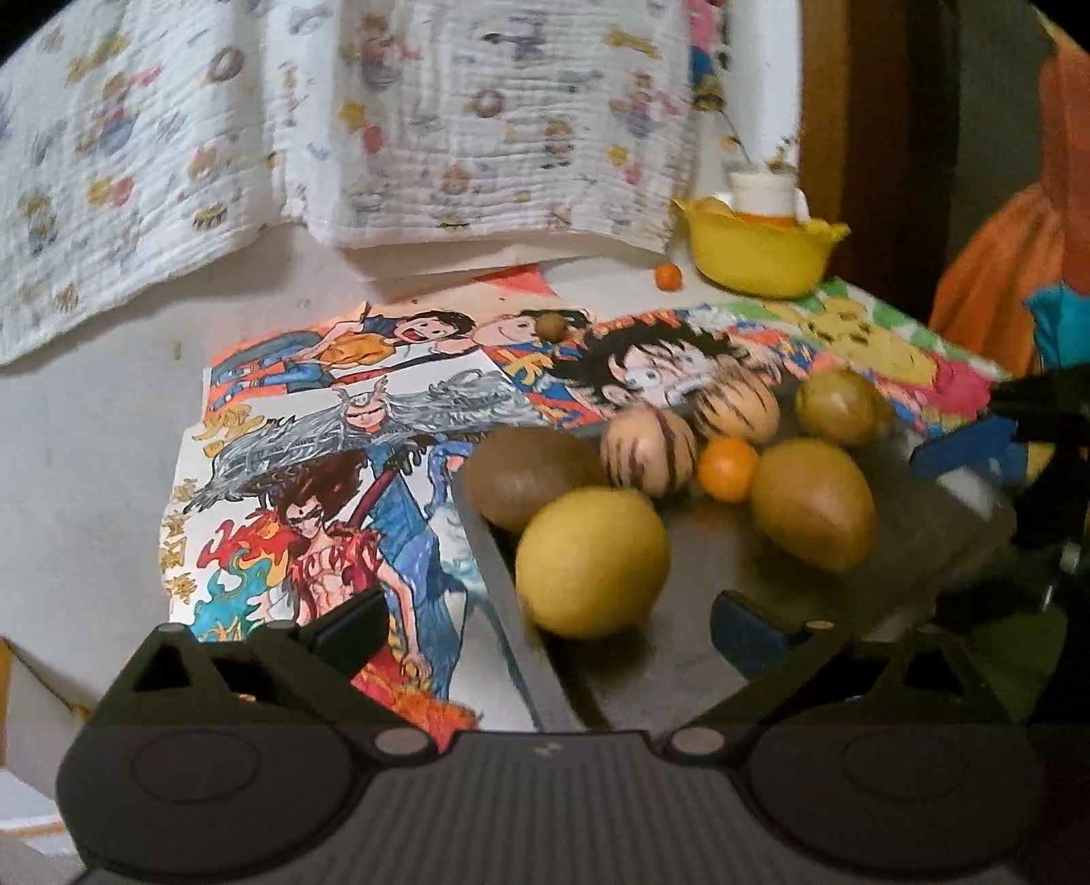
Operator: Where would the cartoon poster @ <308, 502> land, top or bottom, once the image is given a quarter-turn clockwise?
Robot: top
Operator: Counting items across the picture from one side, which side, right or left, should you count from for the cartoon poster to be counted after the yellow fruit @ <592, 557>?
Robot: right
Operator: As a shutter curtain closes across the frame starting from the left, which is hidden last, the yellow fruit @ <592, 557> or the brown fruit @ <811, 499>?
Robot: the brown fruit
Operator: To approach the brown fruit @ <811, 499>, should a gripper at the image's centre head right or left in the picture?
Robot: right
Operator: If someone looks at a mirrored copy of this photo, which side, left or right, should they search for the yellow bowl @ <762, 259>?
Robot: left
